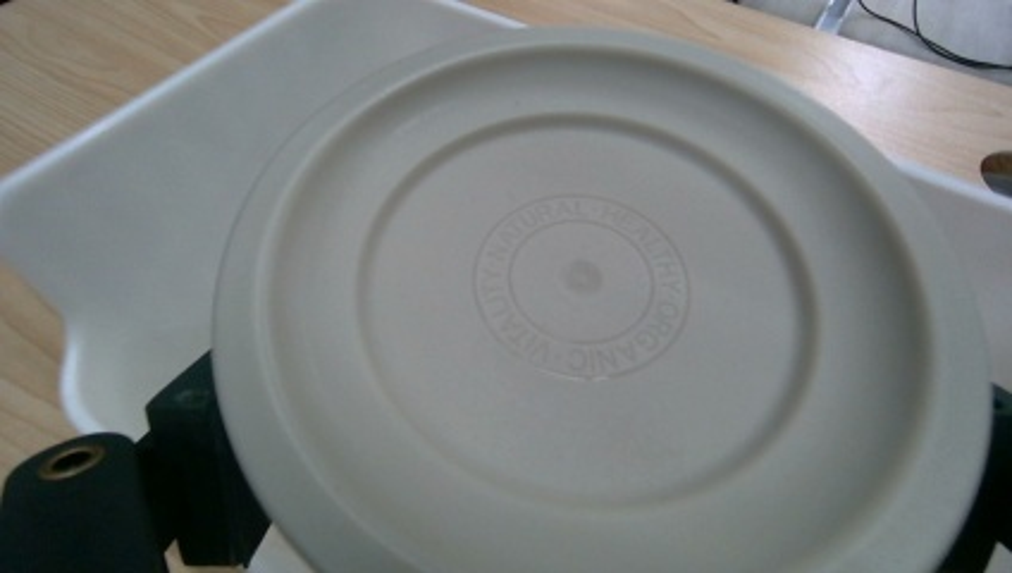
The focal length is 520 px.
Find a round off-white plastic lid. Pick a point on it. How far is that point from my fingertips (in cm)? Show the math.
Where the fingertips would meet: at (545, 326), depth ~ 11.2 cm
Round off-white plastic lid: at (600, 347), depth ~ 7.4 cm
Forward = object depth - fingertip depth = 7.4 - 11.2 = -3.8 cm
Right of the fingertips ~ 0.5 cm
Down from the fingertips ~ 0.0 cm
Straight-line distance = sqrt(forward**2 + right**2 + down**2) = sqrt((-3.8)**2 + 0.5**2 + 0.0**2) = 3.8 cm
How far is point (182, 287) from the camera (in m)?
0.15
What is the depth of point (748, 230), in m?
0.08
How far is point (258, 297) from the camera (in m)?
0.07
